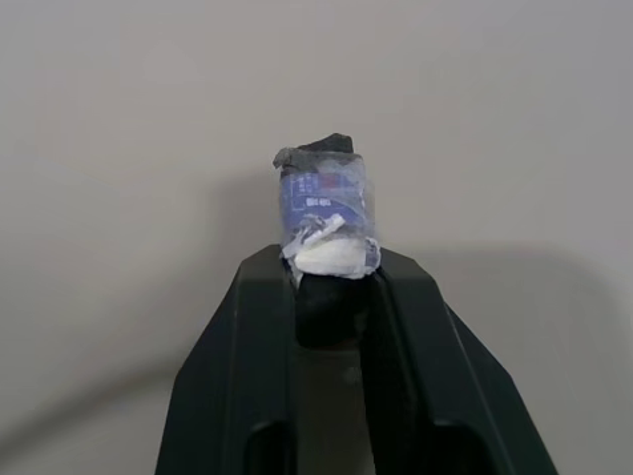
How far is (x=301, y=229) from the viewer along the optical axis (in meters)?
0.086

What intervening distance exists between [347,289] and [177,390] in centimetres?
3.2

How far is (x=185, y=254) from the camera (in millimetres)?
107

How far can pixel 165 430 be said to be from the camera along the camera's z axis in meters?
0.061

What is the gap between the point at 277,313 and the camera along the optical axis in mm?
71

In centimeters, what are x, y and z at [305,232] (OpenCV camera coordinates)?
(-0.2, -0.1, 8.6)

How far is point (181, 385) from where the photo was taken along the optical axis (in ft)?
0.214

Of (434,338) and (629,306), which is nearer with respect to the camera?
(434,338)

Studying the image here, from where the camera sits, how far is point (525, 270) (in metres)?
0.110

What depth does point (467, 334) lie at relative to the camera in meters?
0.072

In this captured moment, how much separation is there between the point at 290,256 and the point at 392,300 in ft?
0.060

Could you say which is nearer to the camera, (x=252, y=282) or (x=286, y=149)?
(x=252, y=282)

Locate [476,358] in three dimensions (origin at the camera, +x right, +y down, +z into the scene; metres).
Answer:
(0.021, 0.016, 0.069)

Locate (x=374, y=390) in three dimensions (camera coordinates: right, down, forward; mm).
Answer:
(9, 23, 79)

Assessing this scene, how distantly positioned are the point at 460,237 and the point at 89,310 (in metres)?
0.077

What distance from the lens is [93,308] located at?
100 mm

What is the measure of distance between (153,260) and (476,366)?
67 millimetres

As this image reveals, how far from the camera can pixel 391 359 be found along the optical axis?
0.233 feet

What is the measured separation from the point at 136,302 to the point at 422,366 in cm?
6.0

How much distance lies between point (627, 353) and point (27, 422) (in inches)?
4.35
